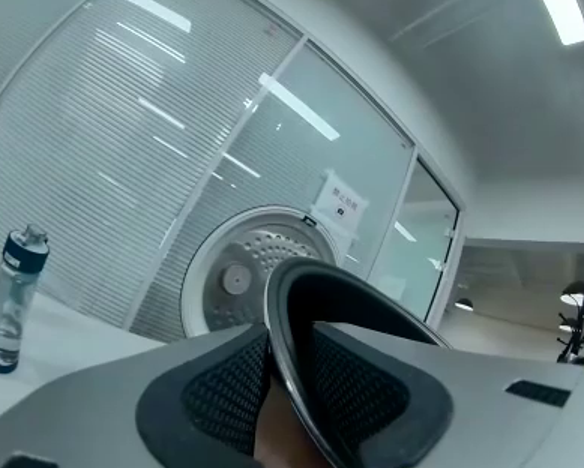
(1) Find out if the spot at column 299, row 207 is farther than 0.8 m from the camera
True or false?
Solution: true
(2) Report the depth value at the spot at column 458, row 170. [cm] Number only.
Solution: 183.1
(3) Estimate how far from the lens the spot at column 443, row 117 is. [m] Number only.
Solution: 1.697
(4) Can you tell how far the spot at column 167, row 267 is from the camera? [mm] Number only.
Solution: 871
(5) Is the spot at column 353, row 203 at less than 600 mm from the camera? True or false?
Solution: false
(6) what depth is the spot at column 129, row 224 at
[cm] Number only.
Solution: 78.8
